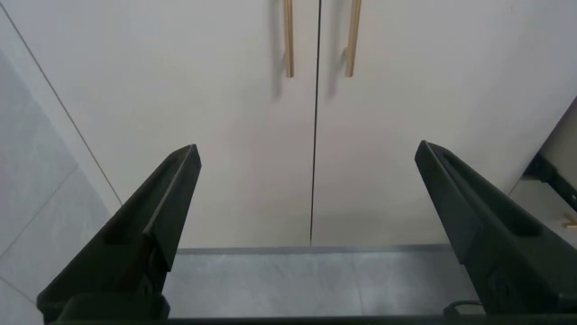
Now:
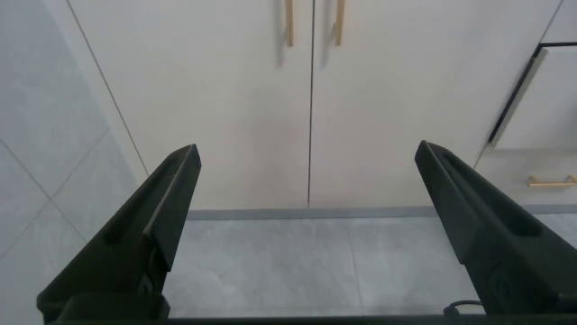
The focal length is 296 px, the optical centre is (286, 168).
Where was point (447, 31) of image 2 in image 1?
[483, 58]
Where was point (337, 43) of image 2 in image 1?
[348, 74]
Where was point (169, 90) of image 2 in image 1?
[146, 124]
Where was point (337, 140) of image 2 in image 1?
[345, 177]
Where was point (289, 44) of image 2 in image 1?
[289, 75]
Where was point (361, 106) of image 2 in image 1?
[374, 141]
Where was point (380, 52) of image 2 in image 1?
[400, 82]
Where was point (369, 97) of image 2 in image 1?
[383, 132]
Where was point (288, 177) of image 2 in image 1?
[288, 215]
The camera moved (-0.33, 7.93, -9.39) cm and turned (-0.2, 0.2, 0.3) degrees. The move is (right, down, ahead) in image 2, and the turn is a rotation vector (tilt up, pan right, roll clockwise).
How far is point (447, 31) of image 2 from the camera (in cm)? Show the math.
Match in image 1: (483, 58)
Lens distortion: small
Corrected for the turn = (483, 58) rotated by (0.2, -0.2, -0.3) degrees = (481, 56)
Shift in x = 481 - 447 = 34 px
Pixels from centre = 481 - 286 = 195 px
Depth = (focal length × move right - pixels from centre × move ahead) / shift = (296 × (-0.33) - 195 × (-9.39)) / 34 = (-97.68 - (-1831.05)) / 34 = 1733.37 / 34 = 51.0 cm
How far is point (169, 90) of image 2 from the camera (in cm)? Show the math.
Match in image 1: (146, 124)
Lens distortion: small
Corrected for the turn = (146, 124) rotated by (0.2, -0.2, -0.3) degrees = (144, 124)
Shift in y = 124 - 90 = 34 px
Pixels from centre = 124 - 168 = -44 px
Depth = (focal length × move down - pixels from centre × move ahead) / shift = (296 × 7.93 - (-44) × (-9.39)) / 34 = (2347.28 - 413.16) / 34 = 1934.12 / 34 = 56.9 cm
